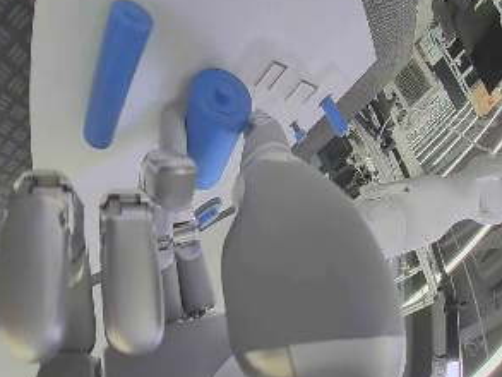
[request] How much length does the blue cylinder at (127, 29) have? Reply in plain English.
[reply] Around 5.0 cm long.
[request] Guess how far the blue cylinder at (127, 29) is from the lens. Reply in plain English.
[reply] The camera is 6.1 cm from the blue cylinder at (127, 29).
